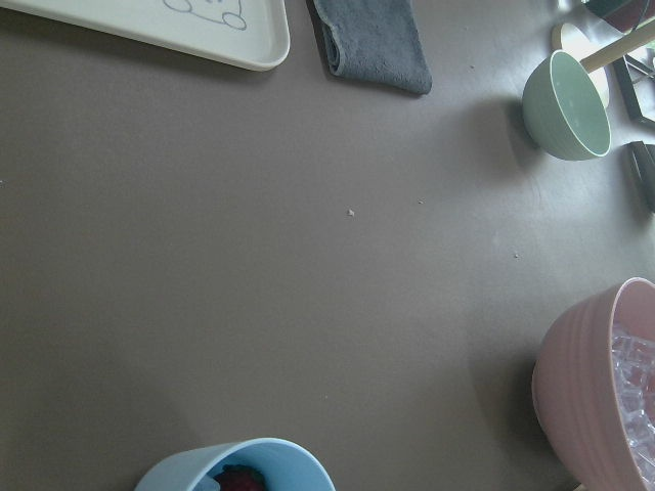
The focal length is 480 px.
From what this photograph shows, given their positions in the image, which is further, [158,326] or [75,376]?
[158,326]

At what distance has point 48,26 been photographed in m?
0.259

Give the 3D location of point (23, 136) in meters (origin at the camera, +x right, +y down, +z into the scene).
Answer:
(-0.153, -0.056, 0.238)

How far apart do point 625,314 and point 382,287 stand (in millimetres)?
271

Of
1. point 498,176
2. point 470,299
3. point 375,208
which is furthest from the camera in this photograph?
point 498,176

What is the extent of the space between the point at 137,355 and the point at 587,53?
80.7 cm

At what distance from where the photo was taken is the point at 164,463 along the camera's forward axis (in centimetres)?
22.0

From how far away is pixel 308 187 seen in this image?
343 millimetres

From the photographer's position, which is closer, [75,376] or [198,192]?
[75,376]

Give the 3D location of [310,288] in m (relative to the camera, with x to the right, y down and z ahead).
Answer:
(-0.012, 0.027, 0.321)

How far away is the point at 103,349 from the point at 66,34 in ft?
0.576

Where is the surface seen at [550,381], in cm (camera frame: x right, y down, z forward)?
(18.1, 10.8, 38.8)

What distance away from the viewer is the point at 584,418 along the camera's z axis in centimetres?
35.3

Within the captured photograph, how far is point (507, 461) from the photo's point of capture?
1.298 feet

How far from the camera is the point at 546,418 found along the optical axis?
39.5 cm

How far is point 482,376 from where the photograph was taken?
0.405m

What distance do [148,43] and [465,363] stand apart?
0.332 metres

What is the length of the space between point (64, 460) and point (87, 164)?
147mm

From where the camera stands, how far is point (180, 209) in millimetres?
279

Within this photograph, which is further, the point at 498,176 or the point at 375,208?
the point at 498,176

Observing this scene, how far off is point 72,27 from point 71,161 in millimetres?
82

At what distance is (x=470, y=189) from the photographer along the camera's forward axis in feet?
1.537

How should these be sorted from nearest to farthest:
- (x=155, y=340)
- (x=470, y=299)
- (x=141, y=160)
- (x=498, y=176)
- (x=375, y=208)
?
1. (x=155, y=340)
2. (x=141, y=160)
3. (x=375, y=208)
4. (x=470, y=299)
5. (x=498, y=176)
